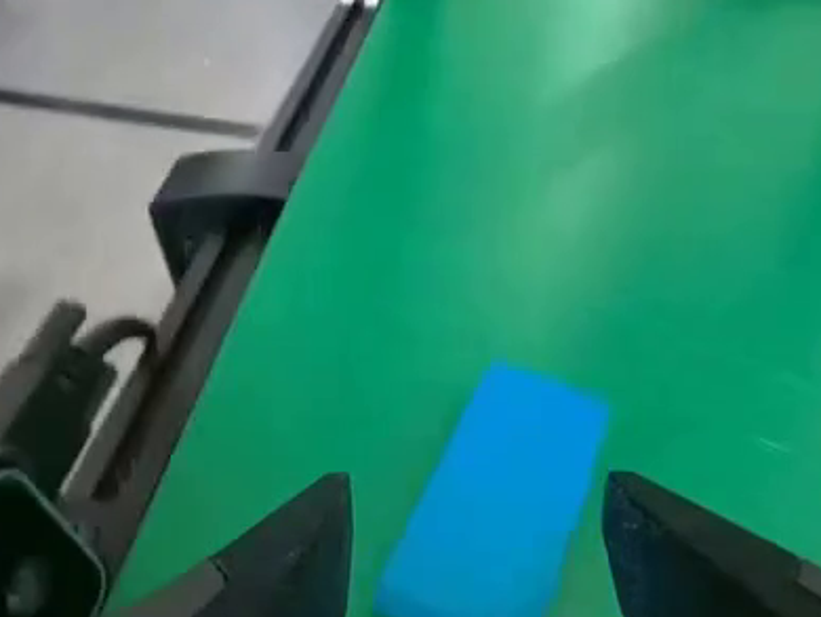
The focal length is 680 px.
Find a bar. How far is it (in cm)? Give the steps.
Location: (495, 516)
Opposite edges: (427, 487), (566, 542)
Size in the image = √((566 - 427)² + (542 - 487)²) = 149 px
Actual size ≈ 2.9 cm
Depth = focal length · actual size / size in the image = 680 · 2.9 / 149 = 13.2 cm
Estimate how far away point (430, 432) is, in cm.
16.0
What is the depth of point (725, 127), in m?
0.262
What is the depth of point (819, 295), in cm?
20.1
